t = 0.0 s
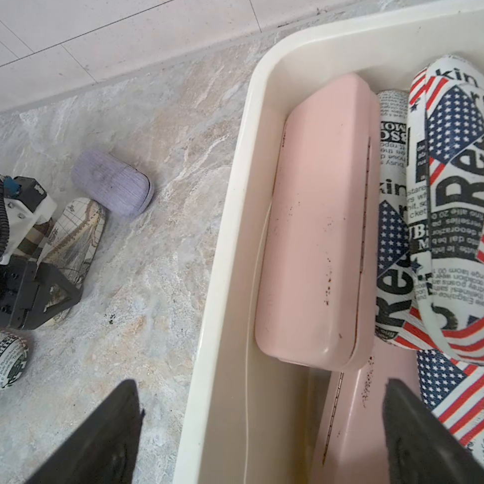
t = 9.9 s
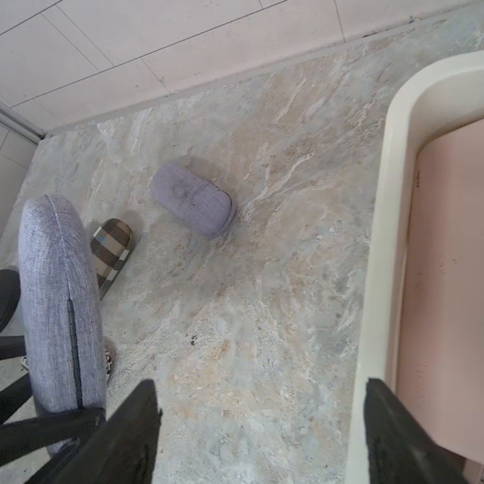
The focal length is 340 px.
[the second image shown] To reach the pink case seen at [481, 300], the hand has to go right.
